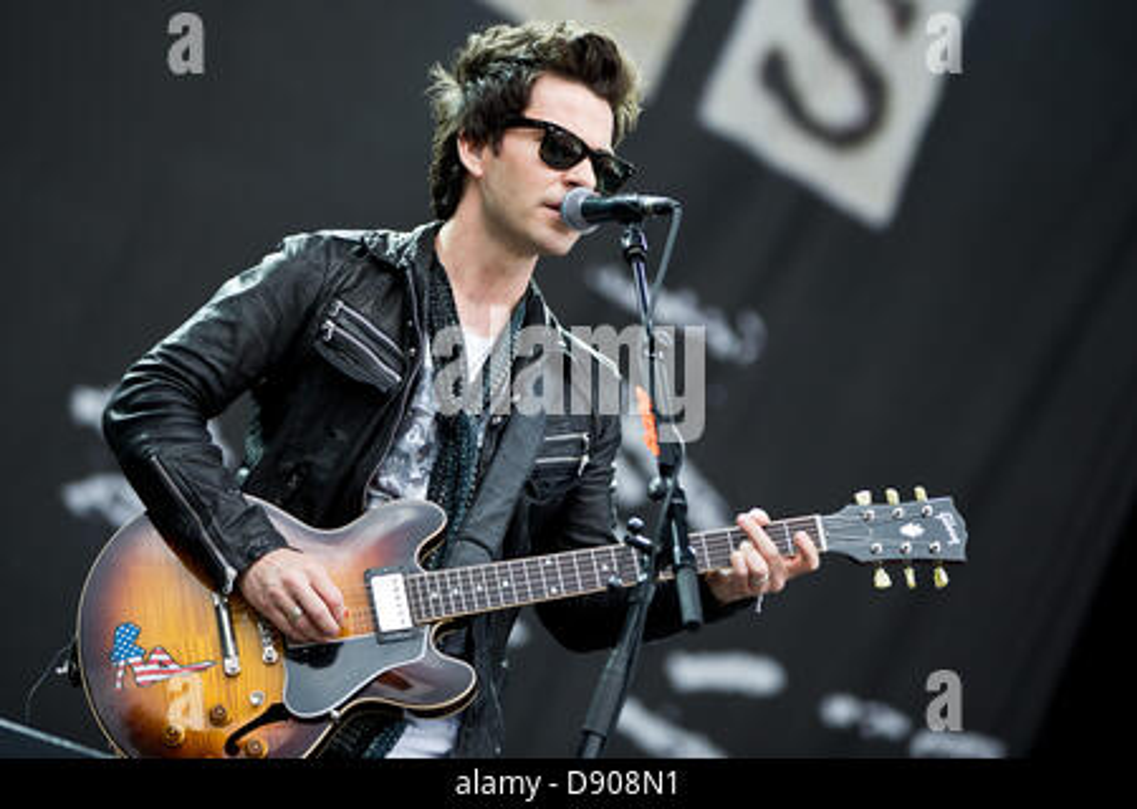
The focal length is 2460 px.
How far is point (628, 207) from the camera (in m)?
4.607
